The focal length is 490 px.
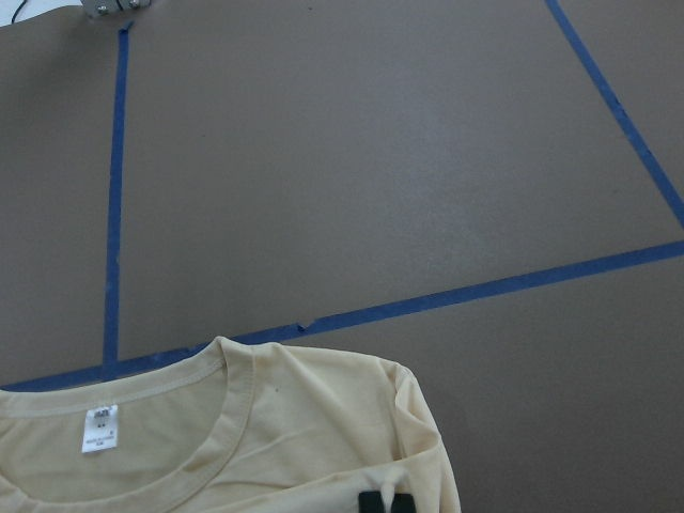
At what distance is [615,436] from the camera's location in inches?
10.76

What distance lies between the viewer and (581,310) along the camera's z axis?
0.309 meters

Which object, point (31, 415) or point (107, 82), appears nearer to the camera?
point (31, 415)

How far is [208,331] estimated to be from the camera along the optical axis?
32.8 cm

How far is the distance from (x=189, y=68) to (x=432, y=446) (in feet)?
1.257

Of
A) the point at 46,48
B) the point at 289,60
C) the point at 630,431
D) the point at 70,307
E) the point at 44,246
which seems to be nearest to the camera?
the point at 630,431

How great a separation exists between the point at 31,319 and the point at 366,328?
234mm

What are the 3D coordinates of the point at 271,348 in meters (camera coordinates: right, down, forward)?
(-0.045, 0.059, 0.312)

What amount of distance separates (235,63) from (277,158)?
123mm

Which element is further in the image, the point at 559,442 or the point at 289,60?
the point at 289,60

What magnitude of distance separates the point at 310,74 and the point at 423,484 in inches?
13.36

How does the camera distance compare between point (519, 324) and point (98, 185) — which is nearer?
point (519, 324)

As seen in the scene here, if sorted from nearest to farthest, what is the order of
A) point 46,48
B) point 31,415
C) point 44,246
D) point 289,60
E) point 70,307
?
1. point 31,415
2. point 70,307
3. point 44,246
4. point 289,60
5. point 46,48

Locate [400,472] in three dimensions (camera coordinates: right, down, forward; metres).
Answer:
(0.029, 0.113, 0.255)

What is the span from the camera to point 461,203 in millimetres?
356

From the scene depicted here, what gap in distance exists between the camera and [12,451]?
0.292 metres

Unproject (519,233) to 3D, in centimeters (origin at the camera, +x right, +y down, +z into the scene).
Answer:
(12.1, -1.5, 34.0)

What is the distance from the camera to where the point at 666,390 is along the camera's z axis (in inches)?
11.10

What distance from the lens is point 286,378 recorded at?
12.04 inches

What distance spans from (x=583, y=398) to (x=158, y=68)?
1.436 feet

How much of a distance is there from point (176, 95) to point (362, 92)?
16.6 centimetres

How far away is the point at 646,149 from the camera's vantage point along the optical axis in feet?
1.188

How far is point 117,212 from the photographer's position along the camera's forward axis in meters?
0.383
